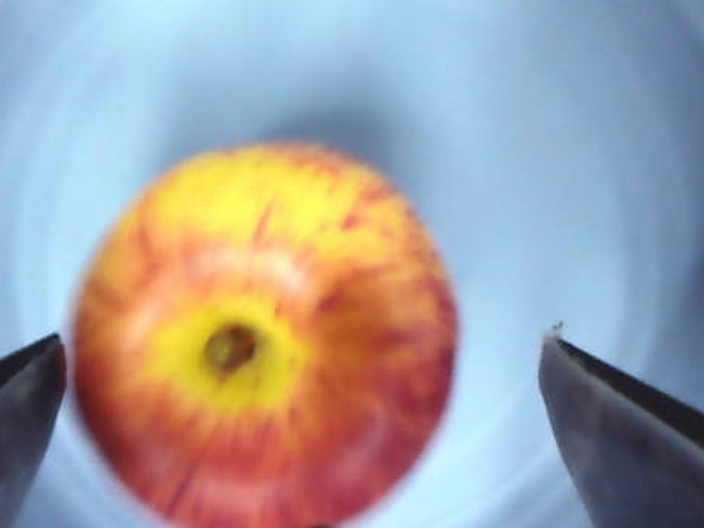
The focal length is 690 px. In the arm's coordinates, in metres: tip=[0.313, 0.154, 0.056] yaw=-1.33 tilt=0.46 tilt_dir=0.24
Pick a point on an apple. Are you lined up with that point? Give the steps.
Apple: at (263, 338)
Spot straight below the gripper: (310, 353)
Gap right in the image ≈ -0.007 m
Gap up in the image ≈ 0.005 m
Image right, in the arm's axes = (cos(yaw), sin(yaw)) = (cos(-1.33), sin(-1.33)) = (0.238, -0.971)
Image up, in the arm's axes = (-sin(yaw), cos(yaw)) = (0.971, 0.238)
Move = gap right × image right + gap up × image up = -0.007 × (0.238, -0.971) + 0.005 × (0.971, 0.238) = (0.003, 0.008) m
New position = tip + move = (0.313, 0.154) + (0.003, 0.008) = (0.316, 0.162) m
Distance to move = √(0.003² + 0.008²) = 0.009 m
Lined up (within 0.02 m)? 0.009 < 0.02, so yes
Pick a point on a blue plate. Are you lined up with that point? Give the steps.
Blue plate: at (544, 55)
Spot straight below the gripper: (310, 353)
Gap right in the image ≈ 0.059 m
Gap up in the image ≈ 0.072 m
Image right, in the arm's axes = (cos(yaw), sin(yaw)) = (cos(-1.33), sin(-1.33)) = (0.238, -0.971)
Image up, in the arm's axes = (-sin(yaw), cos(yaw)) = (0.971, 0.238)
Move = gap right × image right + gap up × image up = 0.059 × (0.238, -0.971) + 0.072 × (0.971, 0.238) = (0.084, -0.040) m
New position = tip + move = (0.313, 0.154) + (0.084, -0.040) = (0.397, 0.114) m
Distance to move = √(0.084² + (-0.040)²) = 0.093 m
Lined up (within 0.02 m)? 0.093 ≥ 0.02, so no
